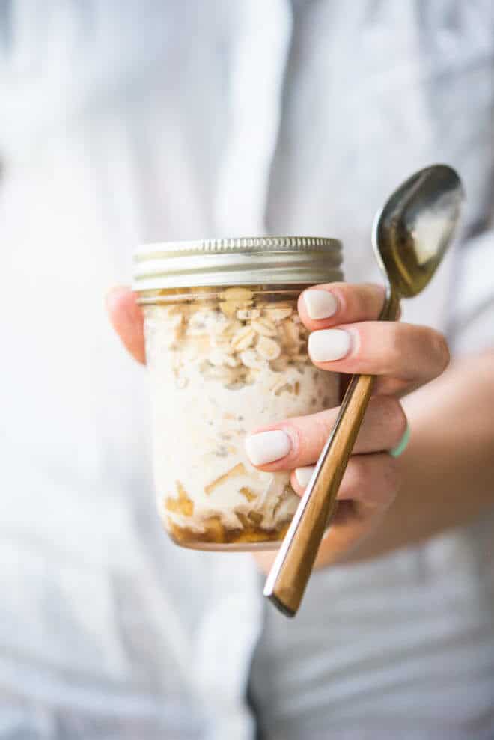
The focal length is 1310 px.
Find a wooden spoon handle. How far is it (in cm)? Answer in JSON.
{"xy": [318, 503], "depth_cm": 52.1}
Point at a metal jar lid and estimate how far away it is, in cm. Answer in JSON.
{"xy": [237, 262], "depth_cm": 53.8}
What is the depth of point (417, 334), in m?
0.581
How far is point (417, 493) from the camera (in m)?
0.773
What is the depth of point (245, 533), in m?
0.562
